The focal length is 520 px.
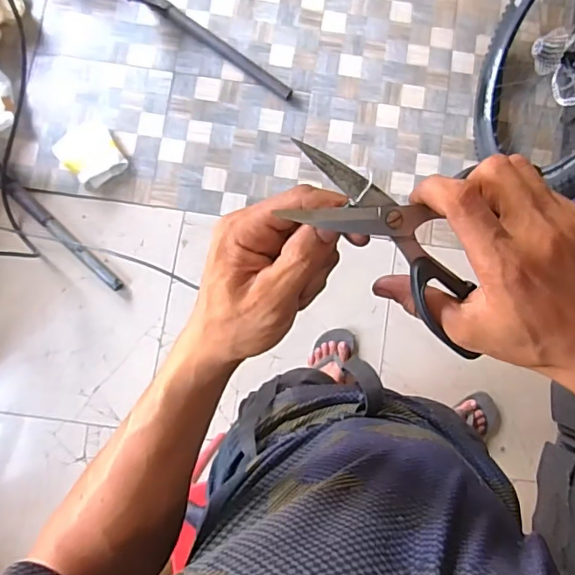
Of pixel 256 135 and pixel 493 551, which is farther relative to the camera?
pixel 256 135

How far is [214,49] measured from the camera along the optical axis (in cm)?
150.6

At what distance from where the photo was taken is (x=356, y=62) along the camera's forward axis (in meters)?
1.47

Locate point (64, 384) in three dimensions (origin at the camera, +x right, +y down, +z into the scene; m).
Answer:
(-0.581, 0.252, 1.490)

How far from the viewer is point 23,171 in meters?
1.51

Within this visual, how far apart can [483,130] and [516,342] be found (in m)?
1.27

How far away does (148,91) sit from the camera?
1.51 metres

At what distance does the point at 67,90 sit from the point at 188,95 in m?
0.34

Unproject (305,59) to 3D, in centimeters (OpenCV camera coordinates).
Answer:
(5.9, -67.5, 148.3)

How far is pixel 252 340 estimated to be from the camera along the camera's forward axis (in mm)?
305

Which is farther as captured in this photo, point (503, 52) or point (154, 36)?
point (154, 36)

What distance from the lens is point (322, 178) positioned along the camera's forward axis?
4.704 ft

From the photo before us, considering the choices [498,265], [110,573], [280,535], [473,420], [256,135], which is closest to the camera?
[498,265]

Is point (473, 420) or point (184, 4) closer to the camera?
point (473, 420)

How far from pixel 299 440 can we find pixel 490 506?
0.554ft

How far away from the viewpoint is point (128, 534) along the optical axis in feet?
1.22

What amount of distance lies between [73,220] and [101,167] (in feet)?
0.53

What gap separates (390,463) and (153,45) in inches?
57.91

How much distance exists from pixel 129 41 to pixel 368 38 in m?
0.69

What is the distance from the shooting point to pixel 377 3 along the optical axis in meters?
1.48

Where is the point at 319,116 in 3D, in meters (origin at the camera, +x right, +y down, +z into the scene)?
(0.096, -0.497, 1.464)

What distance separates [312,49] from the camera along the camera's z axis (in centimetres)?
148.3

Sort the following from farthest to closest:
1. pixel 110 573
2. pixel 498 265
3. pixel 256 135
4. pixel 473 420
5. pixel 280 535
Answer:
pixel 256 135
pixel 473 420
pixel 110 573
pixel 280 535
pixel 498 265
